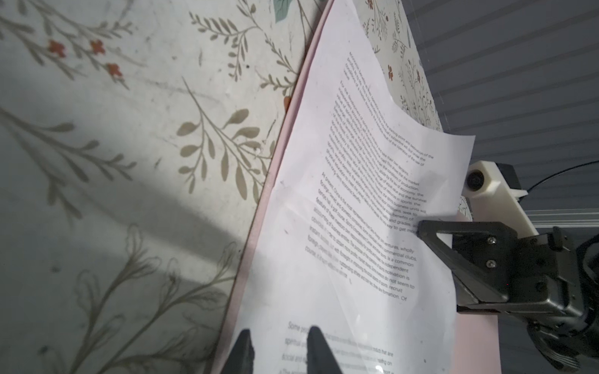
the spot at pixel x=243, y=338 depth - 8.3 centimetres.
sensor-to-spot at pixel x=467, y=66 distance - 49.0 centimetres.
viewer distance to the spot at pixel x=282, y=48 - 14.7 centimetres.
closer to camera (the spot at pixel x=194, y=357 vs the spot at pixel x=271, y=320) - The spot at pixel x=194, y=357.
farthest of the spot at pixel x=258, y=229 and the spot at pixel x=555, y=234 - The spot at pixel x=555, y=234.
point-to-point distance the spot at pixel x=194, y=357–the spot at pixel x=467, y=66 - 58.5 centimetres.
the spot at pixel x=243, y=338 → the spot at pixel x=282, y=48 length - 13.7 centimetres.
